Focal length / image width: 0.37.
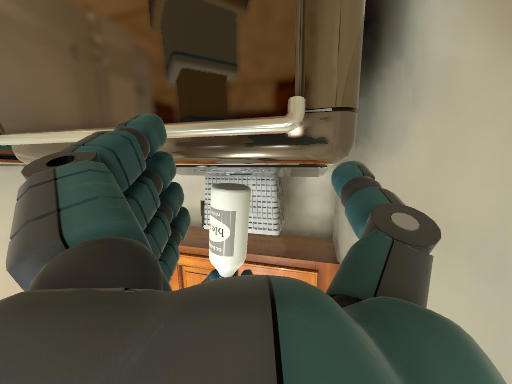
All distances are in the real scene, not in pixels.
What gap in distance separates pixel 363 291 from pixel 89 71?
1.345 ft

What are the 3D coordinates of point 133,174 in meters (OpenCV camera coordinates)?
(-0.066, -0.009, 0.110)

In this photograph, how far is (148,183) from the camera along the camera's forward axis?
125 millimetres

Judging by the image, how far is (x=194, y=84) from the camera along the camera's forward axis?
25.5 centimetres

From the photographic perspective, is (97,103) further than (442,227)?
Yes

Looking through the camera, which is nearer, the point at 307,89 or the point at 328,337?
the point at 328,337

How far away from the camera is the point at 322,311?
0.100 feet

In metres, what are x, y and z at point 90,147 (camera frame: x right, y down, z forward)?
(-0.075, -0.020, 0.092)

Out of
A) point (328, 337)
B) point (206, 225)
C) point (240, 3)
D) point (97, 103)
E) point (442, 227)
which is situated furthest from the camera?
point (206, 225)

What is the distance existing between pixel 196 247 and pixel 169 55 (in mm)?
858

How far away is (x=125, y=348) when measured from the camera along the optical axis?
2.8 centimetres

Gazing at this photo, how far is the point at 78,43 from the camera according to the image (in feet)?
0.949

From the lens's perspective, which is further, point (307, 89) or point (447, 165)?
point (307, 89)

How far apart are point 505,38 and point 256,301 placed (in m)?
0.221

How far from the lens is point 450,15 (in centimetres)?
18.6

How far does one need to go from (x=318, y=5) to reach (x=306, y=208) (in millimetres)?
963

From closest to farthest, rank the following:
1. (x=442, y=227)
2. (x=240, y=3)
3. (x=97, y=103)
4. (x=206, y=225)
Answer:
(x=442, y=227) → (x=240, y=3) → (x=97, y=103) → (x=206, y=225)

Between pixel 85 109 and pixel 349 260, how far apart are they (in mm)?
398

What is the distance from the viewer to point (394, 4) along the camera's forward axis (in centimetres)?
32.5

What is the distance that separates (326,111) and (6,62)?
1.677 ft

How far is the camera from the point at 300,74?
223 mm

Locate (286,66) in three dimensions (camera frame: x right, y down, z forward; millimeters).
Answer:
(33, -137, 223)

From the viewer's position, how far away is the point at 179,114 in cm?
26.8
